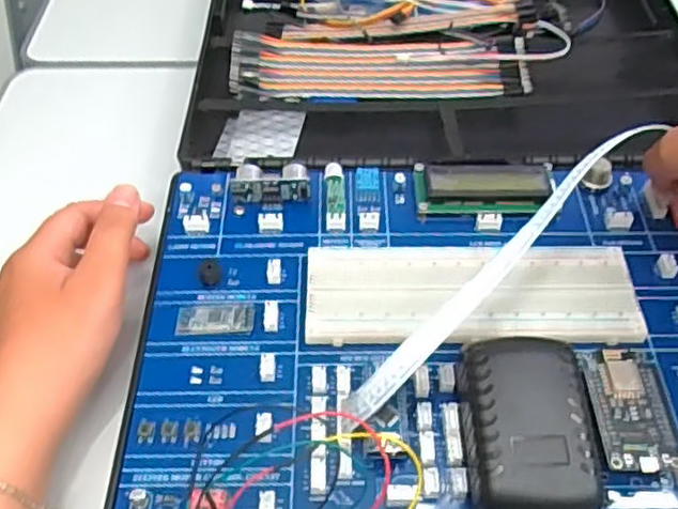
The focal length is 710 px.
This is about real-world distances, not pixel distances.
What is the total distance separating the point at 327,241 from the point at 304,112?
0.137m

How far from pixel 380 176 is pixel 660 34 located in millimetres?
276

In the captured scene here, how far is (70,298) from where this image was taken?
0.328 m

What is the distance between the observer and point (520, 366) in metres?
0.298

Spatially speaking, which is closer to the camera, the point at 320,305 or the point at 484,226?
the point at 320,305

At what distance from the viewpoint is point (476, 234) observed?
388 mm

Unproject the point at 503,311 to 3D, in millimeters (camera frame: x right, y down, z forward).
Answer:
(81, 28, 348)

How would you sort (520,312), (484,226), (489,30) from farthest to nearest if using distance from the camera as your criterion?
(489,30)
(484,226)
(520,312)

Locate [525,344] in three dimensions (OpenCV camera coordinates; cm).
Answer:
(8.1, 3.9, 30.7)

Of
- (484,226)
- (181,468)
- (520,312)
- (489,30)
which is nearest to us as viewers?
(181,468)

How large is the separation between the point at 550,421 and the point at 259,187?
7.80 inches

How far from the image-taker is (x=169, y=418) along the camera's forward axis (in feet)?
1.062

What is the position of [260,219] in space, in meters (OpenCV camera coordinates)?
(-0.043, -0.019, 0.391)

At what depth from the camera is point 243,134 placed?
1.530 feet

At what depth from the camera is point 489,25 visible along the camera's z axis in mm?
528

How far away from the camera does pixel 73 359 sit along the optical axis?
0.319 m

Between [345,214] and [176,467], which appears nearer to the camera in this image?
[176,467]

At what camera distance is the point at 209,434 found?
319mm

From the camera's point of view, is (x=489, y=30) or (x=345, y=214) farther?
(x=489, y=30)

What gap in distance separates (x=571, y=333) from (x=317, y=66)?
269mm

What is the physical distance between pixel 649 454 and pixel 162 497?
0.679ft

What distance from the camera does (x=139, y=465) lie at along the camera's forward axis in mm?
310

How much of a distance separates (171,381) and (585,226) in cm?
23.6
